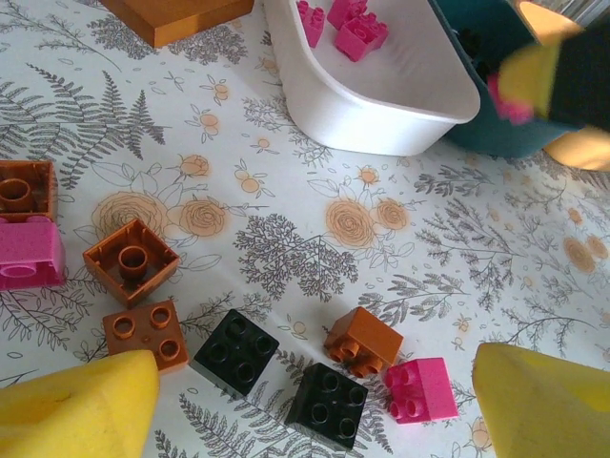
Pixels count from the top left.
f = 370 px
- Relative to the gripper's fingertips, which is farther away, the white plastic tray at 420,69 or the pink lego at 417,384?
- the white plastic tray
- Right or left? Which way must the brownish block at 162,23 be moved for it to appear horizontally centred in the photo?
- right
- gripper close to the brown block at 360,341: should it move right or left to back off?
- left
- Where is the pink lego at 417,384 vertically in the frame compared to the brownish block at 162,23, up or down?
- down
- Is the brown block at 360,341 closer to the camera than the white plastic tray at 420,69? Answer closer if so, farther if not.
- closer
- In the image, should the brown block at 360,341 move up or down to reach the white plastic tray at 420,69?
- up
